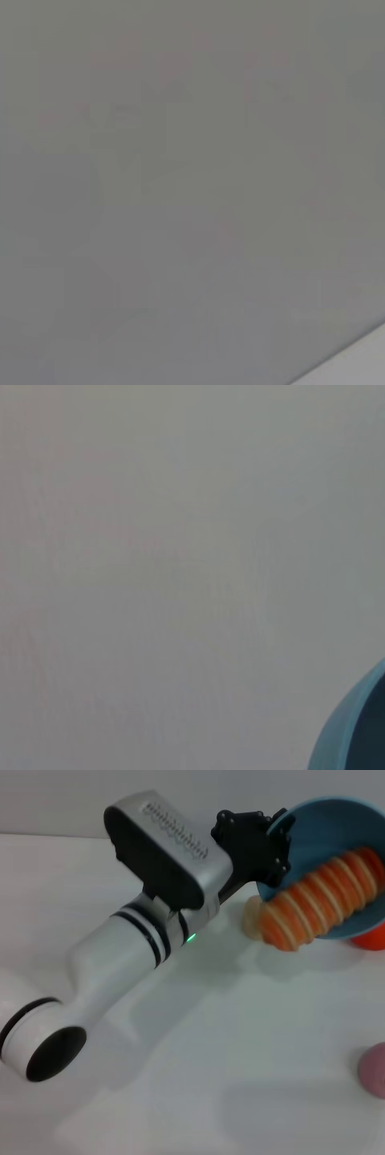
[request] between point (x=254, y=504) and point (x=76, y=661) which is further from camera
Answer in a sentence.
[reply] Comparing how far point (x=254, y=504) and point (x=76, y=661) are from the camera, the farther is point (x=254, y=504).
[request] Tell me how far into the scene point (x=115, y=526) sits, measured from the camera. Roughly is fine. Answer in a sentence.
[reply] From the viewpoint of this photo, point (x=115, y=526) is 0.39 meters away.
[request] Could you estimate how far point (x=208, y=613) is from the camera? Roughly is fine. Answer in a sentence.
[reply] The scene depth at point (x=208, y=613) is 0.42 meters.
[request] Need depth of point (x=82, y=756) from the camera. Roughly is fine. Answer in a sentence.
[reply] Along the camera's viewing axis, point (x=82, y=756) is 0.36 meters out.
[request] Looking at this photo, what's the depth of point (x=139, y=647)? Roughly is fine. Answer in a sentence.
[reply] The range from the camera to point (x=139, y=647) is 0.39 meters.
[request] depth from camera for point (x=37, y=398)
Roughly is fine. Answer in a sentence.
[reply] Seen from the camera, point (x=37, y=398) lies at a depth of 0.37 meters.
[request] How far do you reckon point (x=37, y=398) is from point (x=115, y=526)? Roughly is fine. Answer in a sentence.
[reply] The distance separating point (x=37, y=398) and point (x=115, y=526) is roughly 0.11 meters.
